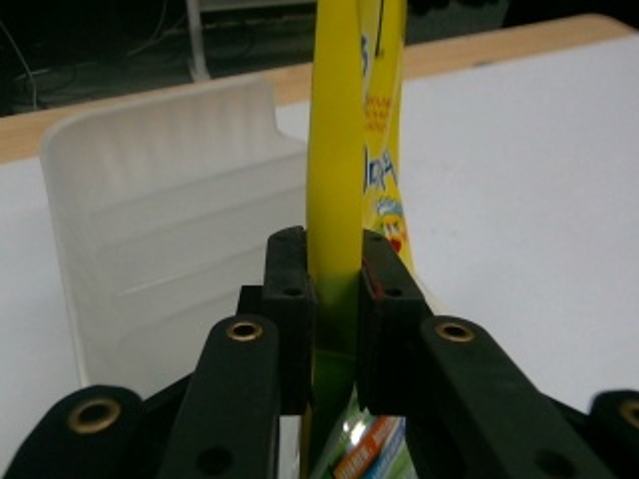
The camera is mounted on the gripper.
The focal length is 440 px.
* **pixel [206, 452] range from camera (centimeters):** 4.9
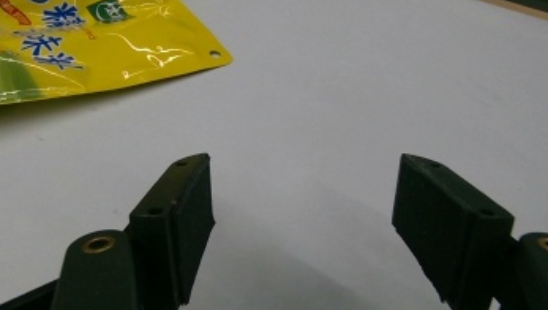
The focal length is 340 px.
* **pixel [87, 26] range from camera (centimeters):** 19.5
